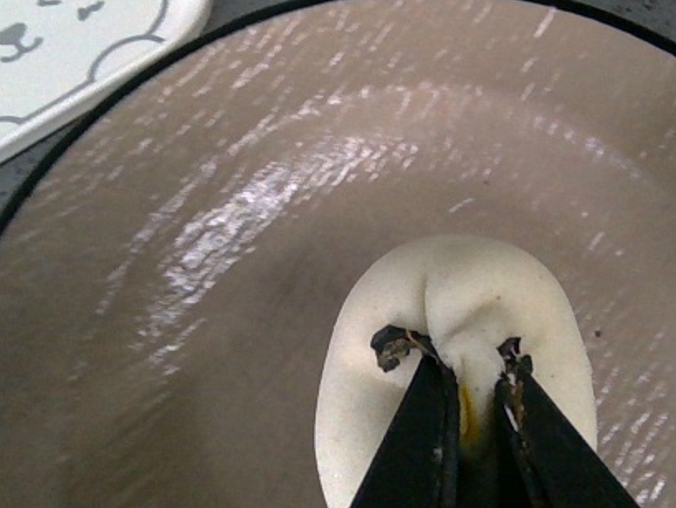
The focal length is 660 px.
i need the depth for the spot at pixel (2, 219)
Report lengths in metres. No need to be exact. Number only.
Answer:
0.16
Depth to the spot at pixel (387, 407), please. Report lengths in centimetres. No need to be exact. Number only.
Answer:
10
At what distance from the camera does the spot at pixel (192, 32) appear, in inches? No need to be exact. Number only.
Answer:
9
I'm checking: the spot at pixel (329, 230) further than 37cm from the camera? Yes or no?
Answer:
No
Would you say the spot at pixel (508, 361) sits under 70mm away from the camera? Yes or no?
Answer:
No
